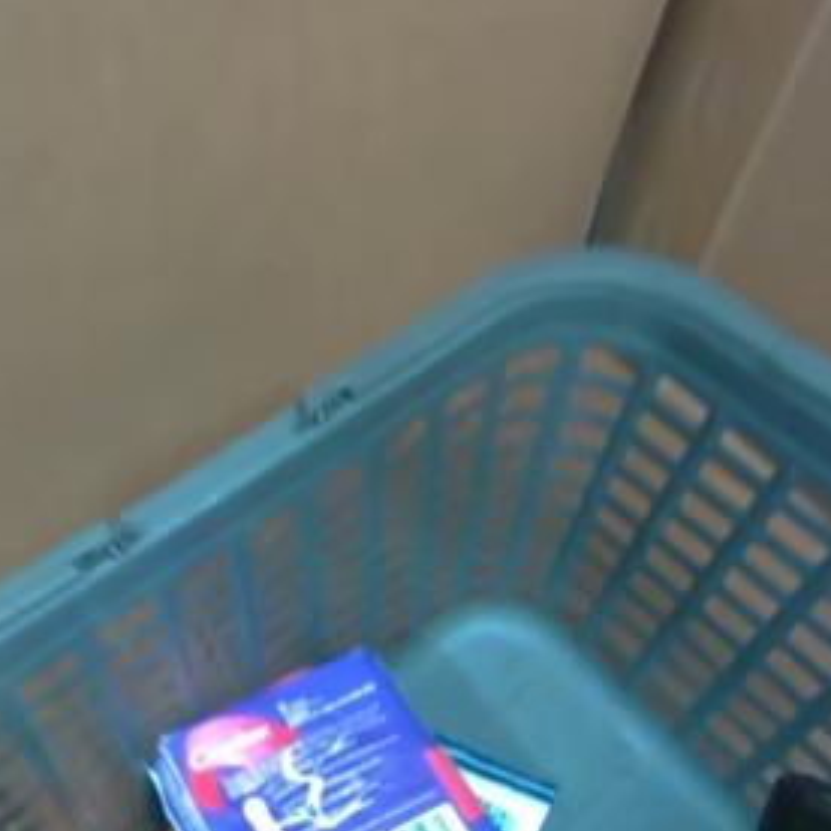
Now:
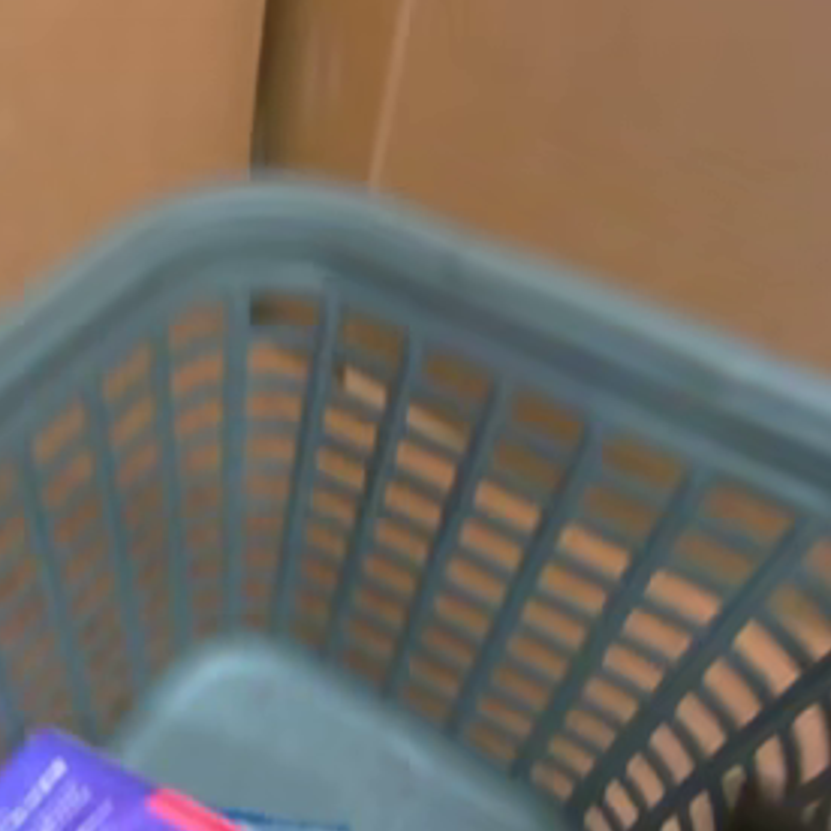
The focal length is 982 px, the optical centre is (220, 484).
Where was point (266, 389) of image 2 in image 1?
[579, 420]
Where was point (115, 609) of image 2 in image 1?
[412, 568]
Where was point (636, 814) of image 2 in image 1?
out of view
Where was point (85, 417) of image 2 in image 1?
[427, 427]
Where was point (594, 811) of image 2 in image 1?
out of view
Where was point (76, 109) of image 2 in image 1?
[462, 128]
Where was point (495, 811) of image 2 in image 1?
[702, 811]
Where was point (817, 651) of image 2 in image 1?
out of view
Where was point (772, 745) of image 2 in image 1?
out of view
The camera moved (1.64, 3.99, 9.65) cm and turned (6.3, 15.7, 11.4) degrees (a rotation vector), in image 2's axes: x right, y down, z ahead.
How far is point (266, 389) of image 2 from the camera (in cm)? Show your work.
In image 1: (579, 420)
Lens distortion: small
With the camera's turn undone = (579, 420) rotated by (-6.3, -15.7, -11.4) degrees = (288, 489)
Parallax in y = 489 - 389 = 100 px
Pixels from centre = 489 - 484 = 5 px
Depth = (focal length * move down - pixels from centre * move ahead) / parallax = (982 * 3.99 - 5 * 9.65) / 100 = (3918.18 - 48.25) / 100 = 3869.93 / 100 = 38.7 cm
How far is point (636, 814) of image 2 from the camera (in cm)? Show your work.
In image 1: out of view, so can't triangulate
Depth by eye ~ 41.6 cm
